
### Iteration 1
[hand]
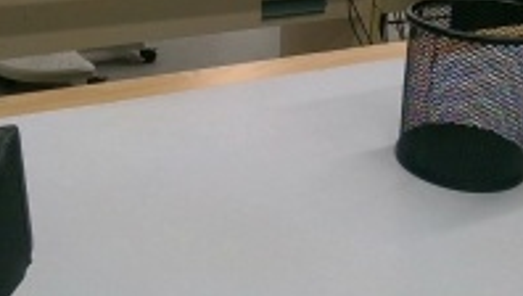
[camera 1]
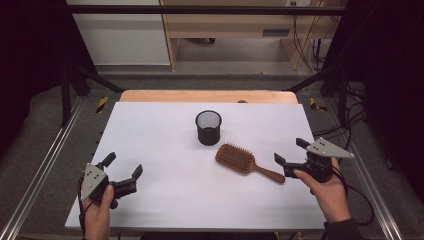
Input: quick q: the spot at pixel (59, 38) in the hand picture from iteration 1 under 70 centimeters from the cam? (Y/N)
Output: N

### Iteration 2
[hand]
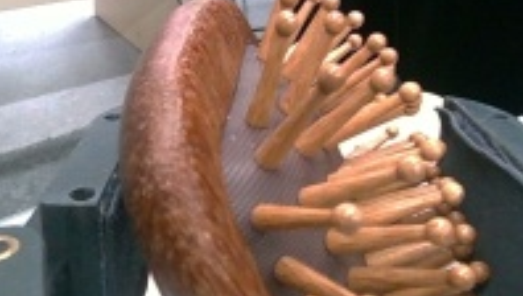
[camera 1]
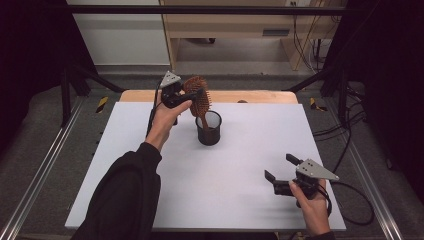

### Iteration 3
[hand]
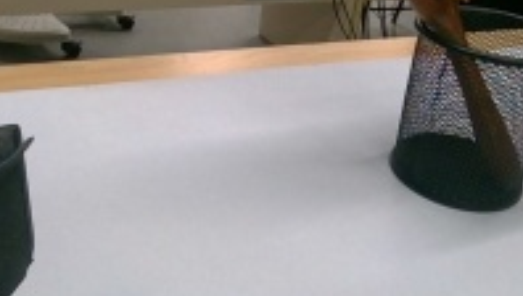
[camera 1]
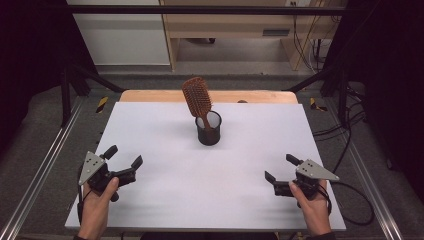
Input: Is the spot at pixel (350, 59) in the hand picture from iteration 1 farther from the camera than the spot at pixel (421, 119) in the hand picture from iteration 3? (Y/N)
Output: Y
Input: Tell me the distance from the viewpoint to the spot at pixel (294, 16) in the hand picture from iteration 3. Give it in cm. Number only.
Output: 204.5
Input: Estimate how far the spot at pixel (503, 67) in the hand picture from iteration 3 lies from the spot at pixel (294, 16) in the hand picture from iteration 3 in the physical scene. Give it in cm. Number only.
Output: 180.1
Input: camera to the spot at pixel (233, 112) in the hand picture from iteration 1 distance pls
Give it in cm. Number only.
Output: 44.6
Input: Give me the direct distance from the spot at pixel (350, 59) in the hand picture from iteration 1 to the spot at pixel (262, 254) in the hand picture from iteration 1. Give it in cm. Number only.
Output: 36.0
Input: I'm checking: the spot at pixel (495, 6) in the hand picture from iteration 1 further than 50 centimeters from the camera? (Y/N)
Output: N
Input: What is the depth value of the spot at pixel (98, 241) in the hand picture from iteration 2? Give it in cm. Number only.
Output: 7.4
